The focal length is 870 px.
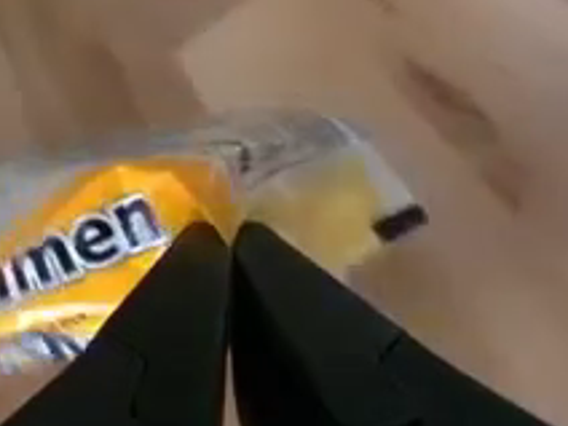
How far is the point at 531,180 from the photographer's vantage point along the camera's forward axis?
0.213m

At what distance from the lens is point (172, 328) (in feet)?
0.249

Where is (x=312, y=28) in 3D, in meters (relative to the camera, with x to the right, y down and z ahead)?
(0.008, -0.054, 0.254)

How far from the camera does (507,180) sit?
21.5 centimetres

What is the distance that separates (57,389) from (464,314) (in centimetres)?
15.2

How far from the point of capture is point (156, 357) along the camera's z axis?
71 millimetres

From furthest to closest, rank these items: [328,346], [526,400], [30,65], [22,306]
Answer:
[30,65] > [526,400] > [22,306] > [328,346]

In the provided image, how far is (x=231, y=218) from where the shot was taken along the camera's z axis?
11.5cm

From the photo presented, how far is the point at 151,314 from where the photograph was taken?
7.8cm

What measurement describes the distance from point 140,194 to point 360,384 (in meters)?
0.054

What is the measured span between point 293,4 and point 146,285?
19.0 centimetres

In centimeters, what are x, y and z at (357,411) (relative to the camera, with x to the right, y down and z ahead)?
(0.5, 1.4, 6.6)

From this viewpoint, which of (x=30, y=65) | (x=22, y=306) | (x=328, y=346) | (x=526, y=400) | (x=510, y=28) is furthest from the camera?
(x=30, y=65)

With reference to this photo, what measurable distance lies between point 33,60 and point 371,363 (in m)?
0.247

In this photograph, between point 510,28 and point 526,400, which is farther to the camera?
point 510,28

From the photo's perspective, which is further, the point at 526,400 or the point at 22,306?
the point at 526,400

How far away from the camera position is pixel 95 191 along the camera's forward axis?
0.118 m

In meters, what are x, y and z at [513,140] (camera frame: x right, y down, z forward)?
(0.054, -0.018, 0.219)

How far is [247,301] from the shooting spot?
89 mm

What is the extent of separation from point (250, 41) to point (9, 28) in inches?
3.96

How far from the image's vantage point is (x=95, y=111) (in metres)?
0.271

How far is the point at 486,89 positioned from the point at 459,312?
58 mm

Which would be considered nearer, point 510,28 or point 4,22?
point 510,28
